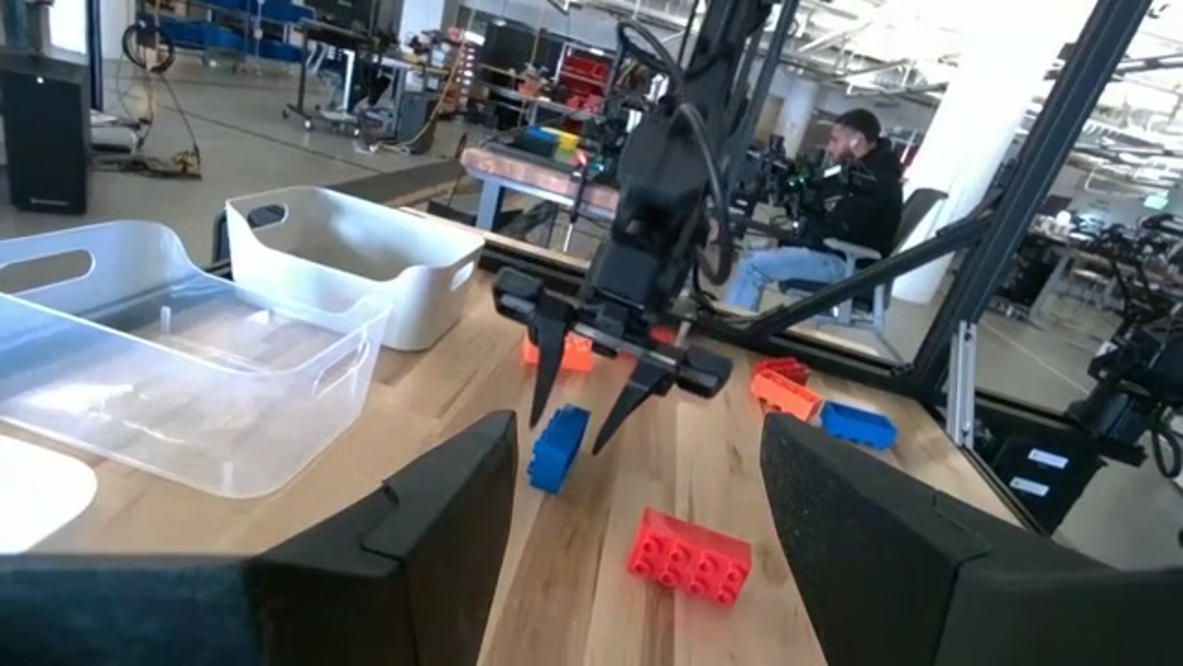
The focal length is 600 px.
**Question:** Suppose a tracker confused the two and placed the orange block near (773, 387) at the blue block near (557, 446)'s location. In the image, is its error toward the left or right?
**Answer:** Left

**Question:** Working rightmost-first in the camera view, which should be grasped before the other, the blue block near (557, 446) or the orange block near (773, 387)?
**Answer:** The orange block

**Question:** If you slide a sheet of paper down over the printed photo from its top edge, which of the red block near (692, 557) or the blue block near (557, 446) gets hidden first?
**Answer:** The blue block

